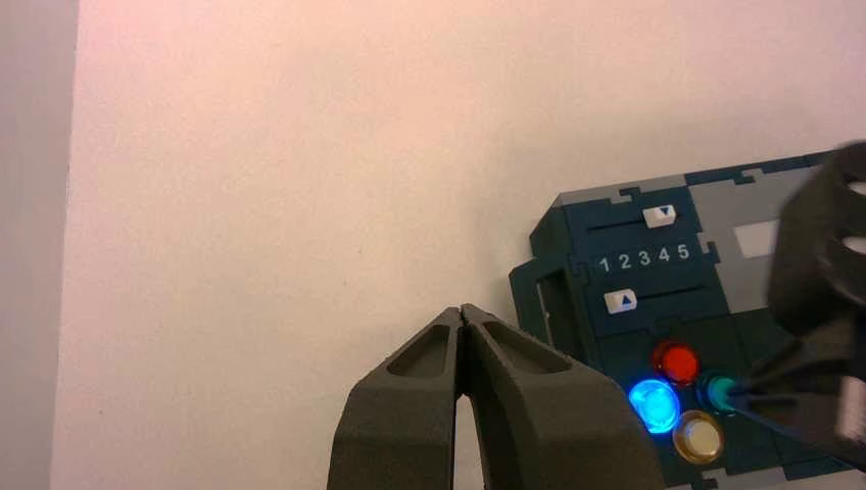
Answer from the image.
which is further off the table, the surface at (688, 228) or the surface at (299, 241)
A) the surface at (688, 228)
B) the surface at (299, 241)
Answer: A)
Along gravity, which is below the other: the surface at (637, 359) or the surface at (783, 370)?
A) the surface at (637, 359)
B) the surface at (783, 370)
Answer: A)
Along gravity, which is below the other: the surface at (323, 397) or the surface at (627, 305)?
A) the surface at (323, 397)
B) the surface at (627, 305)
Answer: A)
